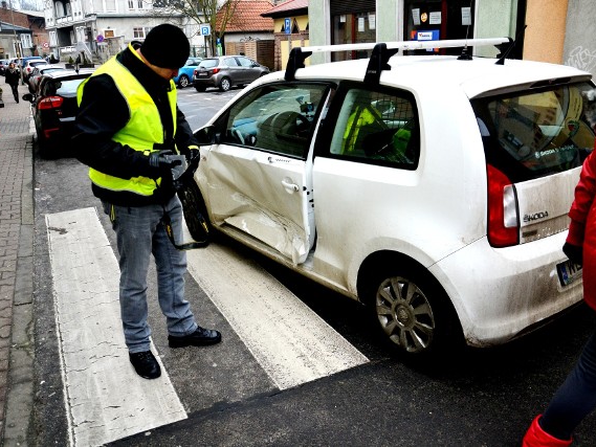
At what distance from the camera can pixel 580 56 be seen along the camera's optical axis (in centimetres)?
889

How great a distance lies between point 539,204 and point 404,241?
27.4 inches

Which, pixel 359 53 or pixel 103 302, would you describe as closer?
pixel 103 302

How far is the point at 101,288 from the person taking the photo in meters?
4.53

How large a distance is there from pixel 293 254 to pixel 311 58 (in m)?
13.3

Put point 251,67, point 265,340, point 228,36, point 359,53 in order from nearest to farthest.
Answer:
point 265,340 → point 359,53 → point 251,67 → point 228,36

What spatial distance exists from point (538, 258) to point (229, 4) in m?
38.1

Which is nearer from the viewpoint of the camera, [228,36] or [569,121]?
[569,121]

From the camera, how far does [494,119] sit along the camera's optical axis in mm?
2815

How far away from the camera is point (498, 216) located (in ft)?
8.90

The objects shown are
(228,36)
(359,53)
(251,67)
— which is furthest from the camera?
(228,36)

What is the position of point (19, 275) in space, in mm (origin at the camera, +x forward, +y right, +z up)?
(4888, -2429, -456)

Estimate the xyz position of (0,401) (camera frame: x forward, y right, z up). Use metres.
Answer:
(3.10, -1.64, -0.98)

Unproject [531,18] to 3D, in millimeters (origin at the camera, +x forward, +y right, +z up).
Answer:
(9738, 4052, 3562)

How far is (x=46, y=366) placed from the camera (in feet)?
11.3

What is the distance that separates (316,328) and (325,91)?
156 centimetres

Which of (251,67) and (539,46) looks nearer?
(539,46)

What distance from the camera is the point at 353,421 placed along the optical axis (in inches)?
111

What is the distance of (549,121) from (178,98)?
65.8 feet

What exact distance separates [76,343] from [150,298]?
75 centimetres

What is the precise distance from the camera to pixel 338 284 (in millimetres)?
3606

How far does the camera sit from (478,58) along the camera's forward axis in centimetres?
380

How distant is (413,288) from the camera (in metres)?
3.05
